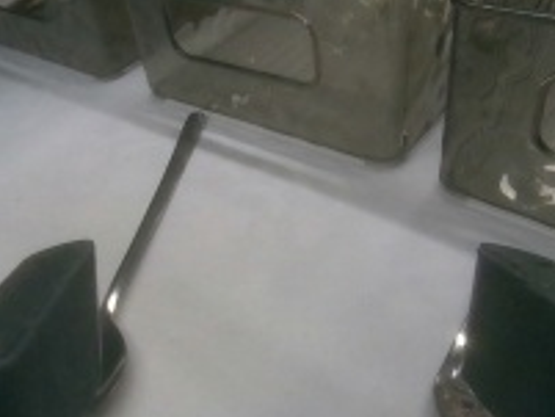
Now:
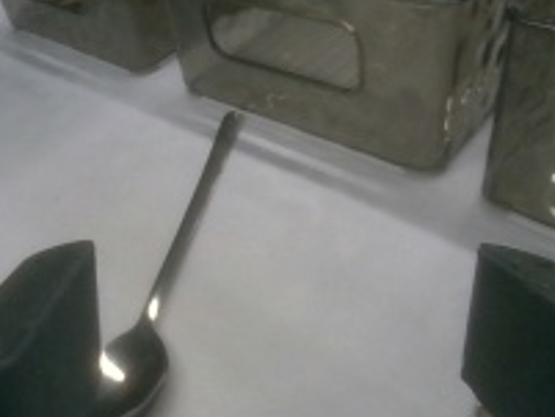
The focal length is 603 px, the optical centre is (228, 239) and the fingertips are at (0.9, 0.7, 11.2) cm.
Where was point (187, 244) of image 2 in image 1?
[148, 240]
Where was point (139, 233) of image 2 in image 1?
[101, 231]
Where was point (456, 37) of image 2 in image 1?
[407, 24]
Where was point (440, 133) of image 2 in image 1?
[398, 125]
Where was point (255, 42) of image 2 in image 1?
[220, 48]
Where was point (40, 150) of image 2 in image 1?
[4, 154]
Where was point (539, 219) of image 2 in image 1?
[496, 203]
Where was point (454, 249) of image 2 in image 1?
[414, 236]
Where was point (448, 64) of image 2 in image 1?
[400, 52]
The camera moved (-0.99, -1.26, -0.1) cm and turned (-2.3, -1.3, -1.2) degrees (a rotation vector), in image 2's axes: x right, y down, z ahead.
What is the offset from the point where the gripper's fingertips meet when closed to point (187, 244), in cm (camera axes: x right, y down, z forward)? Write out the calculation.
In image 1: (148, 240)
Lens distortion: small
Corrected for the turn = (148, 240) rotated by (2.3, 1.3, 1.2) degrees = (162, 214)
Disparity in y = 214 - 244 = -30 px
Pixels from centre = 214 - 239 = -25 px
Depth = (focal length * move down - pixels from centre * move ahead) / disparity = (603 * (-1.26) - (-25) * (-0.1)) / (-30) = (-759.78 - 2.5) / (-30) = -762.28 / (-30) = 25.4 cm
Right of the camera = (x - centre x) * depth / focal length = (187 - 228) * 25.4 / 603 = -1.7 cm
Down from the camera = (y - centre y) * depth / focal length = (244 - 239) * 25.4 / 603 = 0.2 cm
Offset = (right, down, depth) - fingertips = (-1.7, 0.2, 25.4) - (0.9, 0.7, 11.2) = (-2.6, -0.5, 14.2) cm
Between the fingers? no
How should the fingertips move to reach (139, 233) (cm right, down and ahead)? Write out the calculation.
In image 1: (101, 231)
Lens distortion: small
Corrected for the turn = (101, 231) rotated by (2.3, 1.3, 1.2) degrees = (116, 204)
Disparity in y = 204 - 233 = -29 px
Pixels from centre = 204 - 239 = -35 px
Depth = (focal length * move down - pixels from centre * move ahead) / disparity = (603 * (-1.26) - (-35) * (-0.1)) / (-29) = (-759.78 - 3.5) / (-29) = -763.28 / (-29) = 26.3 cm
Right of the camera = (x - centre x) * depth / focal length = (139 - 228) * 26.3 / 603 = -3.9 cm
Down from the camera = (y - centre y) * depth / focal length = (233 - 239) * 26.3 / 603 = -0.3 cm
Offset = (right, down, depth) - fingertips = (-3.9, -0.3, 26.3) - (0.9, 0.7, 11.2) = (-4.8, -1.0, 15.1) cm
Between the fingers? no
